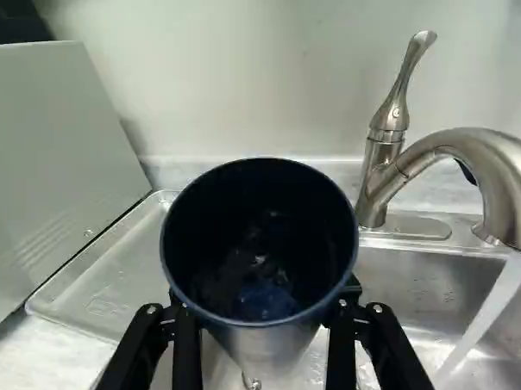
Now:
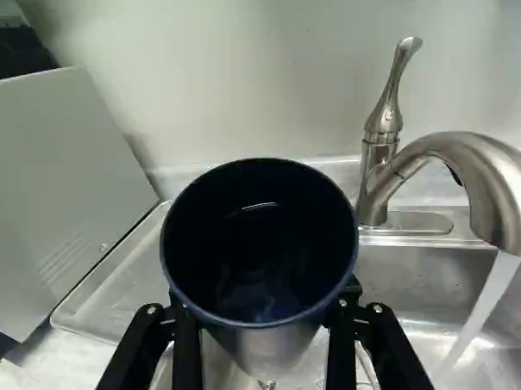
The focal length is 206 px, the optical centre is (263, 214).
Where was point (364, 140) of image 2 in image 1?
[368, 138]
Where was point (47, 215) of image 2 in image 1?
[29, 194]
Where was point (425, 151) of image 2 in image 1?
[435, 147]
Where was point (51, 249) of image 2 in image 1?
[31, 230]
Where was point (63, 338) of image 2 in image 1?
[38, 326]
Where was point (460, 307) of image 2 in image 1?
[453, 315]
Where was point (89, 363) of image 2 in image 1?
[65, 355]
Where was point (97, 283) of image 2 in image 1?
[80, 271]
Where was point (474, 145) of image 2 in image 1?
[489, 139]
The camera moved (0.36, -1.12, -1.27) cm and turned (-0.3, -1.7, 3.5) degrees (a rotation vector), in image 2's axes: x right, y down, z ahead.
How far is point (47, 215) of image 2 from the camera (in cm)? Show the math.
In image 1: (29, 194)
Lens distortion: too large to triangulate
Estimated depth ≈ 30.1 cm
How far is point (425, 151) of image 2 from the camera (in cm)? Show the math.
In image 1: (435, 147)
Lens distortion: small
Corrected for the turn = (435, 147) rotated by (0.3, 1.7, -3.5) degrees = (441, 133)
Shift in y = 133 - 151 = -18 px
Pixels from centre = 133 - 214 = -81 px
Depth = (focal length * move down - pixels from centre * move ahead) / shift = (206 * (-1.12) - (-81) * (-1.27)) / (-18) = (-230.72 - 102.87) / (-18) = -333.59 / (-18) = 18.5 cm
